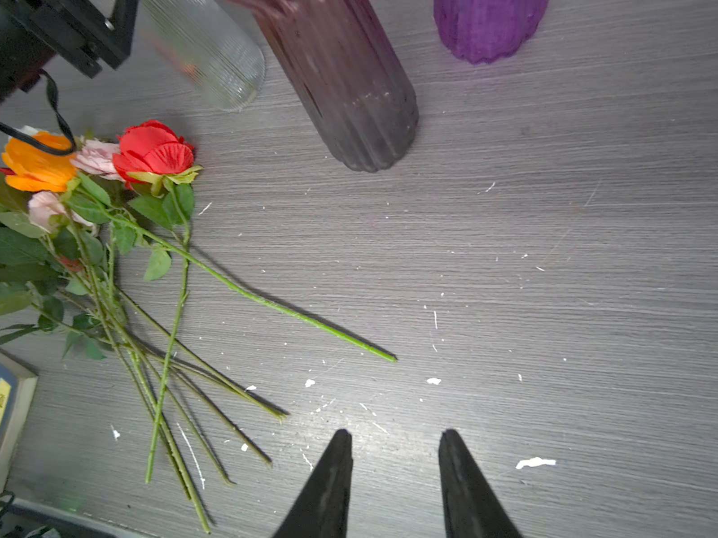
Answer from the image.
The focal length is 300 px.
Suppose the red rose at pixel (155, 152) is centered in the frame; which way should the camera turn to center the mauve vase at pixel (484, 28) instead, left or right?
Right
Swiping the mauve vase toward the gripper: right or left, from the camera's view?
Left
Could a small rightward step, from the camera's view, help line the gripper up with the red rose at pixel (155, 152)?
No
If a printer prints this photo starting from its top edge, which of the mauve vase or the red rose at pixel (155, 152) gets printed first?
The mauve vase
Scanning the photo from top to bottom, do you reach the mauve vase before the red rose at pixel (155, 152)?
Yes
